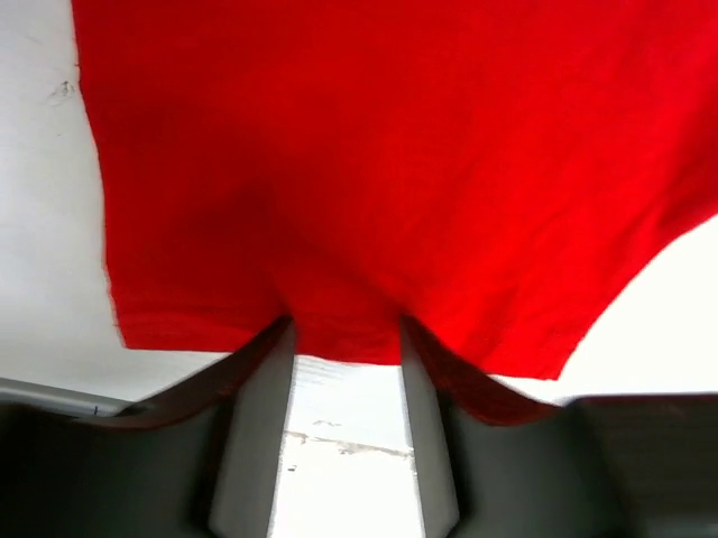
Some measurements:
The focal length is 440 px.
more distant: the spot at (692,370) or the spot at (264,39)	spot at (692,370)
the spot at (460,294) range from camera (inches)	5.7
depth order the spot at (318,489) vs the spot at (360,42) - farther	spot at (318,489)
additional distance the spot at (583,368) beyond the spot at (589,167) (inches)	2.7
